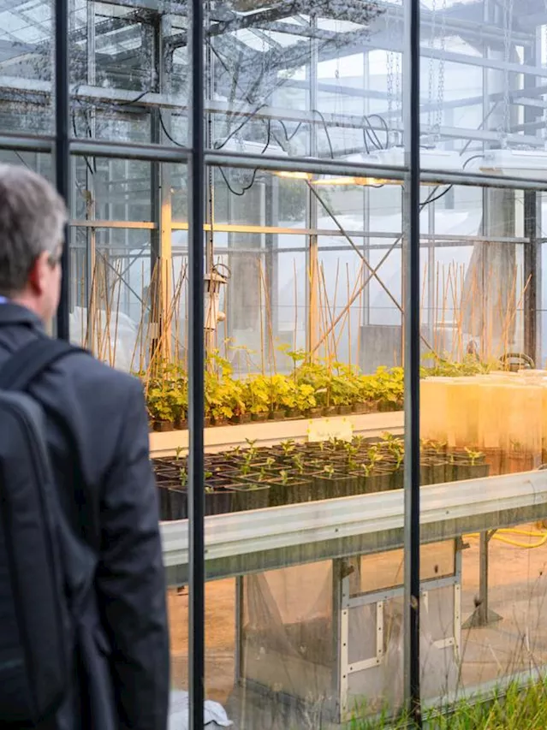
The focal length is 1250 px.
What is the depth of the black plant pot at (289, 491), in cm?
364.1
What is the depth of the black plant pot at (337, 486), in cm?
375.4
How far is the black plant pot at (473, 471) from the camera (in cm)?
414.1
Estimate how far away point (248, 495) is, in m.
3.50
